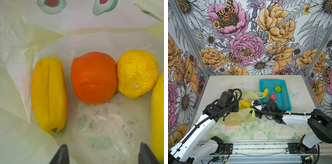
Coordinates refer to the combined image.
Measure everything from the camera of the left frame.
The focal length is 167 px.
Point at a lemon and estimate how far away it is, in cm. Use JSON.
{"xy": [137, 73], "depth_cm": 23.5}
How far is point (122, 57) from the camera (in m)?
0.25
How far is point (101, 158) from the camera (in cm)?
21.7
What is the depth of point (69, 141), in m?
0.23
